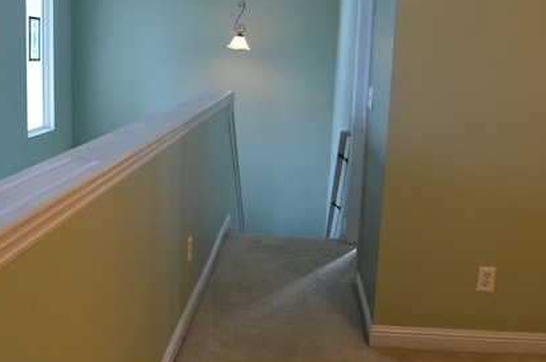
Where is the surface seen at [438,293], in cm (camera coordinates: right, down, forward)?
(70, 47, 286)

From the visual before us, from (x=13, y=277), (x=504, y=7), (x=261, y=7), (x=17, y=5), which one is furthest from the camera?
(x=261, y=7)

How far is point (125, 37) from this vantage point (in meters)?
6.61

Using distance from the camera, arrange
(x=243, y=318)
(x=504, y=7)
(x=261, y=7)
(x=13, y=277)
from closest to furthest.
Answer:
(x=13, y=277), (x=504, y=7), (x=243, y=318), (x=261, y=7)

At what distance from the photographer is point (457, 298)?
2865 millimetres

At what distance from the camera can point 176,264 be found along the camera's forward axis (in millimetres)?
2654

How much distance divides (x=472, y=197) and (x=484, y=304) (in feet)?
1.54

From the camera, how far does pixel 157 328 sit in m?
2.33

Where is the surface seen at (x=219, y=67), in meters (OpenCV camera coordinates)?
(-0.55, -1.17, 6.70)

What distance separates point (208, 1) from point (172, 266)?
4.53 metres

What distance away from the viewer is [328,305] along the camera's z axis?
333 cm

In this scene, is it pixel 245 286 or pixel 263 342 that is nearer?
pixel 263 342

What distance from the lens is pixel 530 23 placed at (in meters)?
2.62

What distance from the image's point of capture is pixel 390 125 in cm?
271

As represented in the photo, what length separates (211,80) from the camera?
6.72 meters

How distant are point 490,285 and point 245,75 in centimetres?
431

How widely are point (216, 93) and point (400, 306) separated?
2.16 meters

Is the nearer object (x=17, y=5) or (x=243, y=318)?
(x=243, y=318)

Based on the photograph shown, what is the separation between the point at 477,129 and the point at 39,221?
6.48 ft

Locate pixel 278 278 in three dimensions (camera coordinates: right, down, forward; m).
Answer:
(0.03, 0.54, 3.67)

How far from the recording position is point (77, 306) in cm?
147

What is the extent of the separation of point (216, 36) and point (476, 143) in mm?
4373
